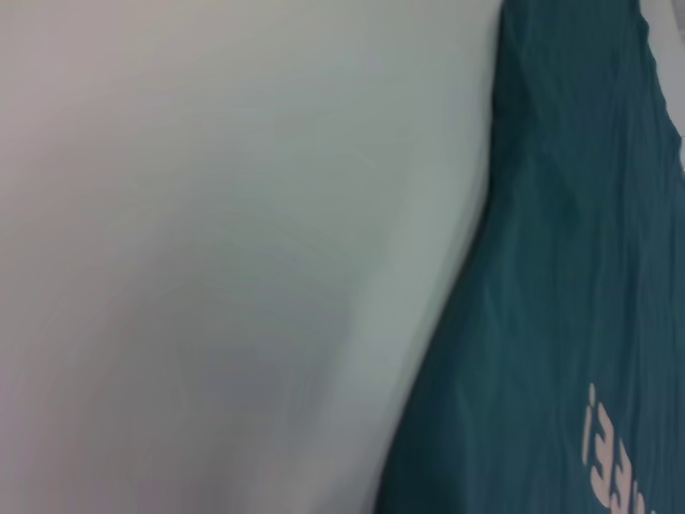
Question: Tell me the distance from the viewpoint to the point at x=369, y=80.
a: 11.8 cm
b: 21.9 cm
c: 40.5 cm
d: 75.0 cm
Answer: b

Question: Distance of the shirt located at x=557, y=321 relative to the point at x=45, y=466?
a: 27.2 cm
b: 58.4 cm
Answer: a

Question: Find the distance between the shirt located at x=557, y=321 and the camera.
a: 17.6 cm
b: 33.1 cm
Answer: b

